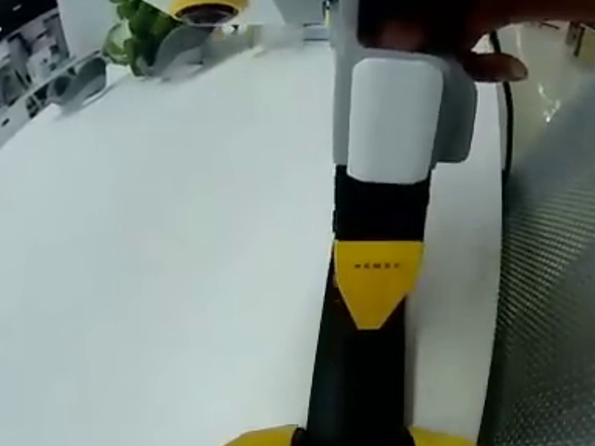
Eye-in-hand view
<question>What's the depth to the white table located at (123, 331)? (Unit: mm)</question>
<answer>Approx. 167 millimeters.</answer>
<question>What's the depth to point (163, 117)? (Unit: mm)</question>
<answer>Approx. 374 millimeters.</answer>
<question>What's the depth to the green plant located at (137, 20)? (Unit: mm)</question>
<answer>Approx. 490 millimeters.</answer>
